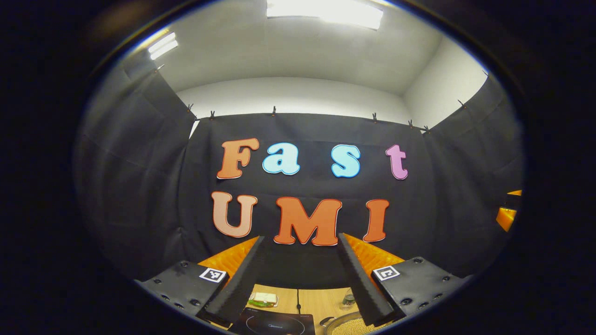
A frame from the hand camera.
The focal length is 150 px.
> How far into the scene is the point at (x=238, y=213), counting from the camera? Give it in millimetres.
Around 788 mm.
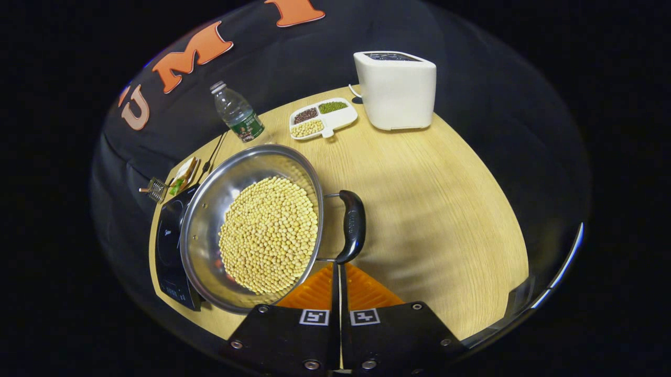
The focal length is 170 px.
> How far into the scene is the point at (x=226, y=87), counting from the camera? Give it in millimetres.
Around 188 mm.
